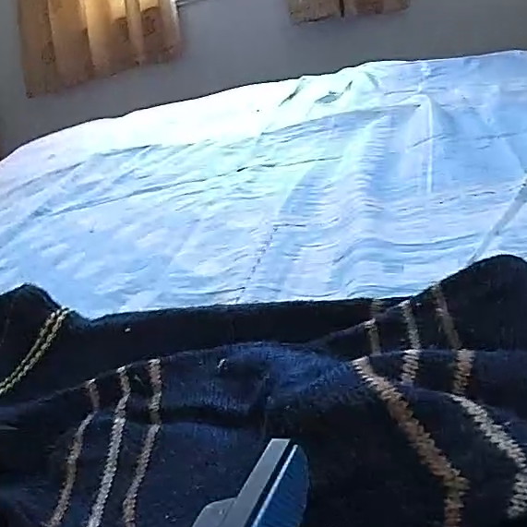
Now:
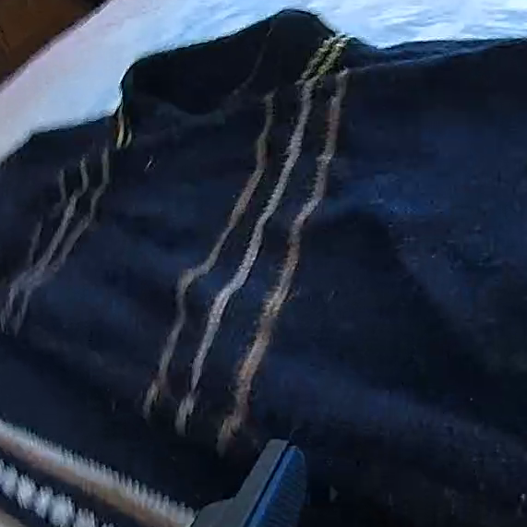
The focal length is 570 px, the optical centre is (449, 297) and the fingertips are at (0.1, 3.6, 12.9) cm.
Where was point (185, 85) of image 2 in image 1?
out of view
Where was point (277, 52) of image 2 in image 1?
[18, 321]
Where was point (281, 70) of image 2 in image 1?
[23, 336]
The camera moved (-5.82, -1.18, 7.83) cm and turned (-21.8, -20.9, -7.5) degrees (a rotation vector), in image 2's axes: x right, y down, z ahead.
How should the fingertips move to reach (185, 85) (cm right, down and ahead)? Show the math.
Match in image 1: out of view, so can't triangulate
Estimated depth ~ 27.1 cm
Right of the camera ~ -14.3 cm
Down from the camera ~ -11.6 cm
Offset = (right, down, depth) - fingertips = (-14.3, -11.6, 27.1) - (0.1, 3.6, 12.9) = (-14.4, -15.2, 14.2) cm
Would the fingertips close on that exact spot? no
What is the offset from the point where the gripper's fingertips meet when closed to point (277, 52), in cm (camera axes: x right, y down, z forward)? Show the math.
Match in image 1: (18, 321)
Lens distortion: too large to triangulate
Estimated depth ~ 23.8 cm
Right of the camera ~ -8.0 cm
Down from the camera ~ -11.4 cm
Offset = (right, down, depth) - fingertips = (-8.0, -11.4, 23.8) - (0.1, 3.6, 12.9) = (-8.1, -15.0, 10.9) cm
Would the fingertips close on that exact spot? no
